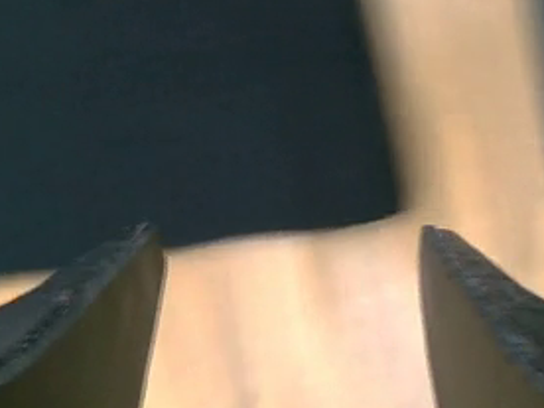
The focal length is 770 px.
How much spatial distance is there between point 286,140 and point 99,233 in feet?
0.227

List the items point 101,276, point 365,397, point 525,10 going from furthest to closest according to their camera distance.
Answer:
1. point 365,397
2. point 525,10
3. point 101,276

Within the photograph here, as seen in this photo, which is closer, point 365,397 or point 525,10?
point 525,10

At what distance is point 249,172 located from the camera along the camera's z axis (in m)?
0.235

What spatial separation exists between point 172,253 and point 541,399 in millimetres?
186

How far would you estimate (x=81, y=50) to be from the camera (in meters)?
0.243

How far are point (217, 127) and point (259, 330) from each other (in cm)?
6.5

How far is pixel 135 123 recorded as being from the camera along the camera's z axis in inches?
9.54

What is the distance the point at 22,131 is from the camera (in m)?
0.253

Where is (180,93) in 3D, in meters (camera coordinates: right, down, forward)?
(-0.028, -0.034, 0.237)

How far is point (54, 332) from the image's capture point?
0.315 feet

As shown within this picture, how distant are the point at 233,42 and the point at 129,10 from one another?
3.5cm

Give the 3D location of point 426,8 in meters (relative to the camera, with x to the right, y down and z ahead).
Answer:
(0.044, -0.055, 0.214)

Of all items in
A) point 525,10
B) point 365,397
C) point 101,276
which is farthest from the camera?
point 365,397

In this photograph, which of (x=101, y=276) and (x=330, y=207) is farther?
(x=330, y=207)

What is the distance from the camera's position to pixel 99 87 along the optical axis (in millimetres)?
244

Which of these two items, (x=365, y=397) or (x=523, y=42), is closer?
(x=523, y=42)

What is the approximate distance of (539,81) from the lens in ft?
0.685

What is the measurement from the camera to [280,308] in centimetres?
24.1

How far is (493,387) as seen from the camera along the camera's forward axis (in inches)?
3.54

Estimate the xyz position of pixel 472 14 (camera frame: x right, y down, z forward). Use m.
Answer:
(0.056, -0.053, 0.211)

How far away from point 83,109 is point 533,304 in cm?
17.9

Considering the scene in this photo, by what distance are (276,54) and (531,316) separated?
0.482 ft
